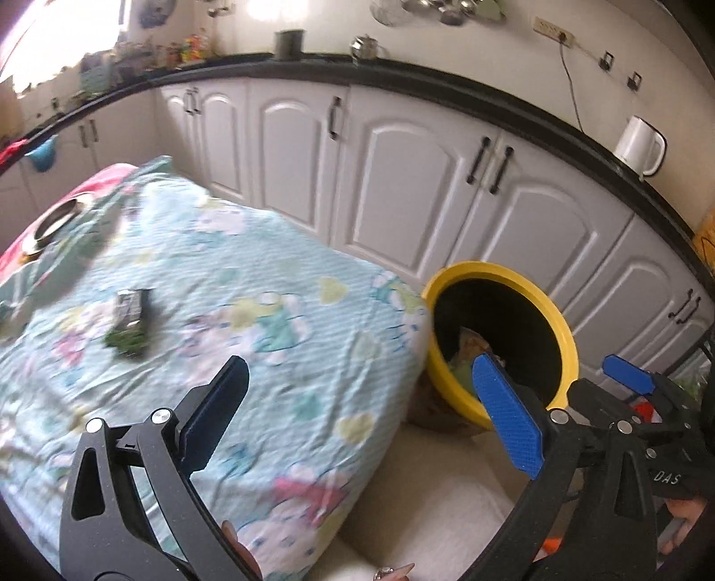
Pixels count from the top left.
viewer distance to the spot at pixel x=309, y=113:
69.0 cm.
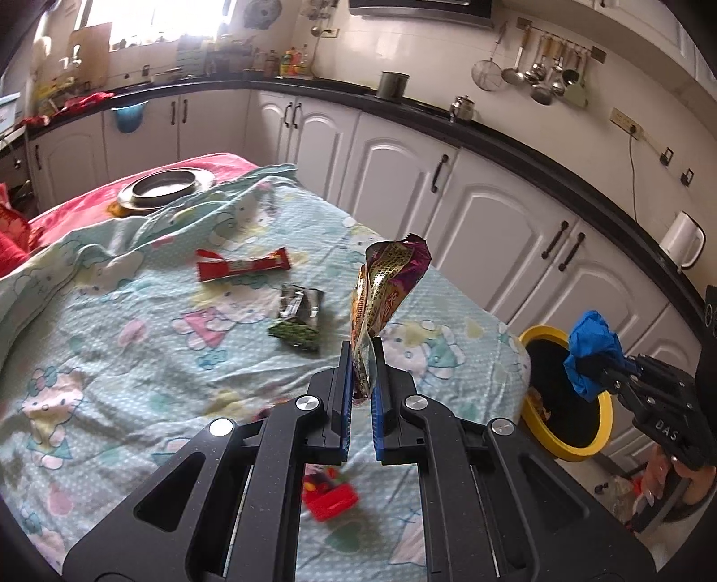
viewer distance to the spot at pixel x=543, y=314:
70.8 cm.
